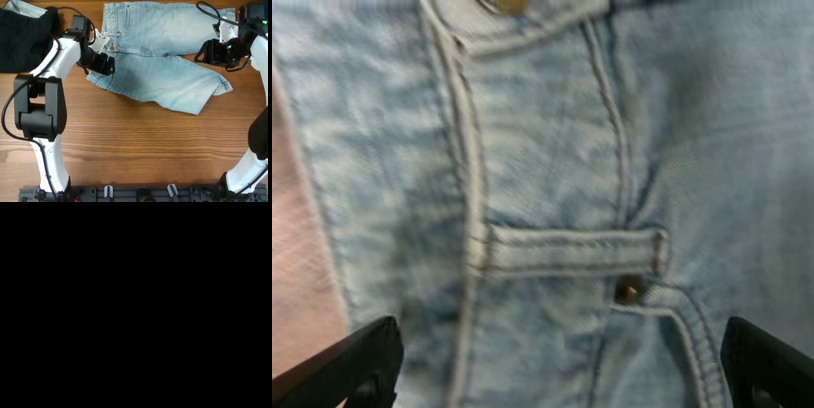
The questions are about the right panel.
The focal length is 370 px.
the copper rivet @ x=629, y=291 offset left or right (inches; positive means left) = -0.9
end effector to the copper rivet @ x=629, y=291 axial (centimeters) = 2.6
